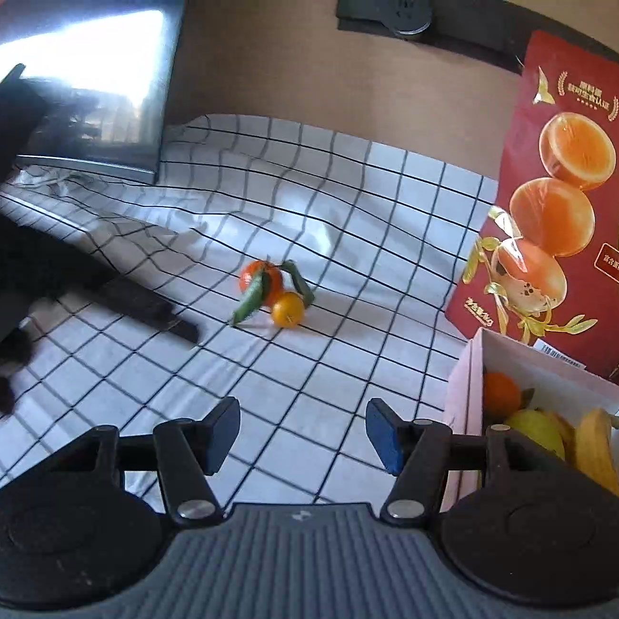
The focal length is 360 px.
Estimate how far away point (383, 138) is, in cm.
38.1
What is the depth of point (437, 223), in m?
0.40
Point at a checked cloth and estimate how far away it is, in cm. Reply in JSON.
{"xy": [345, 381], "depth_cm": 29.7}
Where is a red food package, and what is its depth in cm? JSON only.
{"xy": [583, 190], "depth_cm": 22.5}
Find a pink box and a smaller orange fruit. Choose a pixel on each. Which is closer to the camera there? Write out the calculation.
Pink box: at (464, 381), depth ~ 25.3 cm
Smaller orange fruit: at (288, 309), depth ~ 32.5 cm
Depths: 25.3 < 32.5
Closer to the camera: pink box
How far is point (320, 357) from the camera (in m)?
0.32
